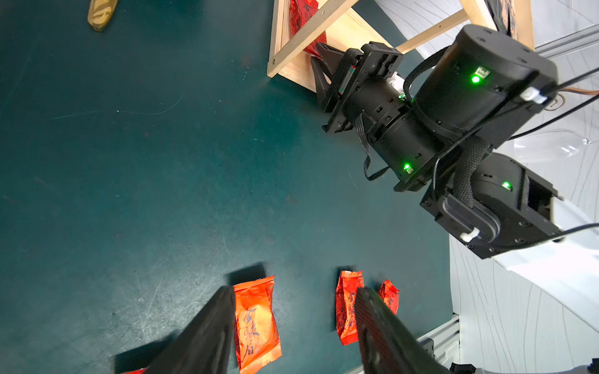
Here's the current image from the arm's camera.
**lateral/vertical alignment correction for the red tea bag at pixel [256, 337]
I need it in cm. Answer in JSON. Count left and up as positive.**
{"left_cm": 4.5, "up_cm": -17.3}

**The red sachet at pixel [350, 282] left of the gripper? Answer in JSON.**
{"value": false}

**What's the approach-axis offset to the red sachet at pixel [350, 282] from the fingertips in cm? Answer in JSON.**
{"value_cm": 17.8}

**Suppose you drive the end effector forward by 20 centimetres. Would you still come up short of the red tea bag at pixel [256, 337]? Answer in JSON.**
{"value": false}

